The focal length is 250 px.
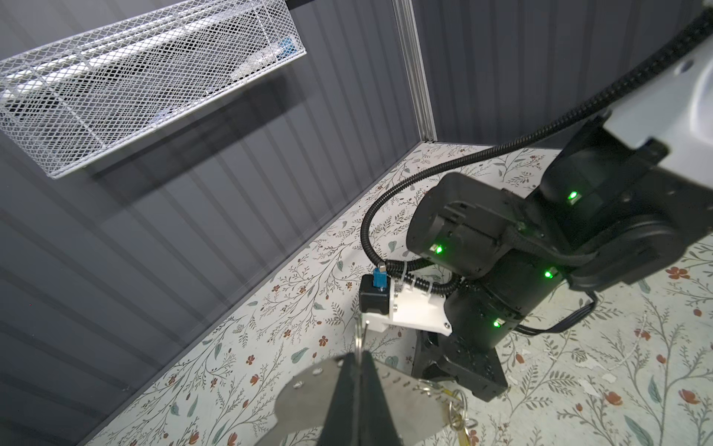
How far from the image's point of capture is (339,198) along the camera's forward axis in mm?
722

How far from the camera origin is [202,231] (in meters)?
0.52

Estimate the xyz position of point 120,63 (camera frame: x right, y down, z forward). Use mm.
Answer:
(-303, -191, 320)

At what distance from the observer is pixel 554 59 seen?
0.52m

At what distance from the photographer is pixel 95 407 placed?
1.587 ft

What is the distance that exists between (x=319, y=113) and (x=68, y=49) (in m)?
0.42

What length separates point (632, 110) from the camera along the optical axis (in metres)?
0.15

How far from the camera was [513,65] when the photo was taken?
1.901 ft

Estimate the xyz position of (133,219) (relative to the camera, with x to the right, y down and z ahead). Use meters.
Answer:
(-0.403, -0.007, 0.449)

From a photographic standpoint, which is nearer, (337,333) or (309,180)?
(337,333)

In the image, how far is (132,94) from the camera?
0.33m

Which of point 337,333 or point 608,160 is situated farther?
point 337,333

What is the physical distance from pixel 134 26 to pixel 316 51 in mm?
345

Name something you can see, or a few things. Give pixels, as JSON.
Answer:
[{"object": "yellow tag", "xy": [461, 433]}]

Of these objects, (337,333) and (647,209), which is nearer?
(647,209)

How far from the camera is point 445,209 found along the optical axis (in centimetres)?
18.6

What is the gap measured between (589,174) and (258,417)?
467 mm

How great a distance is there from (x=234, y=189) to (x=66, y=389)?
0.45 meters
